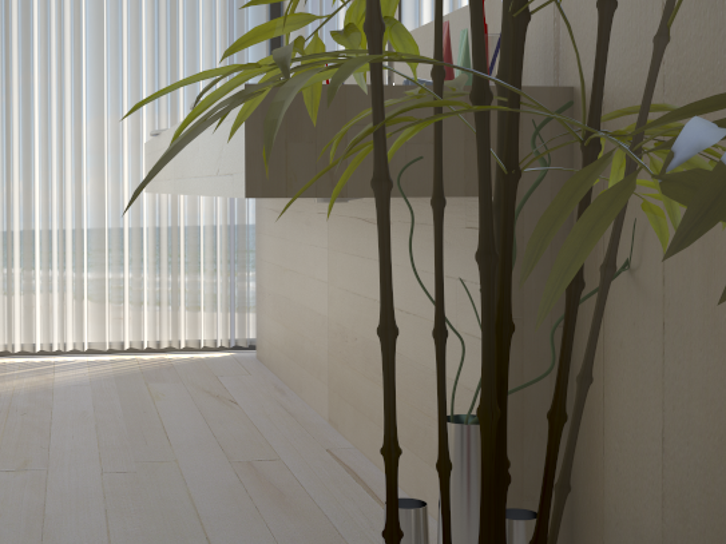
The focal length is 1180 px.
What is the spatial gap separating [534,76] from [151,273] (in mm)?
2453

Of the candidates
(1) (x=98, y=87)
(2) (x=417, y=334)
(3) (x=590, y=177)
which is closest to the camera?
(3) (x=590, y=177)

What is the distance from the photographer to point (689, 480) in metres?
1.61

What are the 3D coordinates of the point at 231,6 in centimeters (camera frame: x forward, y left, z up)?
(426, 48, 97)

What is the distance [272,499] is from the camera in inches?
92.6

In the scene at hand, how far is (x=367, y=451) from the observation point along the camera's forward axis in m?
2.72

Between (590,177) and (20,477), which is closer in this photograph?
(590,177)

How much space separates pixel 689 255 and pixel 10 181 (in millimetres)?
3005

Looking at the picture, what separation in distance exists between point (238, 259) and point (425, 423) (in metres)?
2.17

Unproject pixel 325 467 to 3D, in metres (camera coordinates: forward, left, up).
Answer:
(2.63, 0.08, -0.43)

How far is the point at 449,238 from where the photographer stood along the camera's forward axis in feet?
6.93

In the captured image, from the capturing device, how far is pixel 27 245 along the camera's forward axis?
4.13m

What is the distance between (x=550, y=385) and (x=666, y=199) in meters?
1.09

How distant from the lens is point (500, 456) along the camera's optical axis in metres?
0.81

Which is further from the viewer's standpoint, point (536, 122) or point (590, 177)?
point (536, 122)

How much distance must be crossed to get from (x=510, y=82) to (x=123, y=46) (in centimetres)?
357

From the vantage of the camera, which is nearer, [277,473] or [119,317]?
[277,473]

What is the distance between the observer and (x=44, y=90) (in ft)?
13.5

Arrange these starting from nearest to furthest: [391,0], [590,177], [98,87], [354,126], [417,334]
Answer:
[590,177] → [391,0] → [354,126] → [417,334] → [98,87]

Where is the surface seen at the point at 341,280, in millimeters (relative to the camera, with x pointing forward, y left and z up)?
(2935, 54, -19)

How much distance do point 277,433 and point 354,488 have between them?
56cm

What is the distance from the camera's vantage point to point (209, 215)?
4287mm

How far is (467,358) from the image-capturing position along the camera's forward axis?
2.04 meters
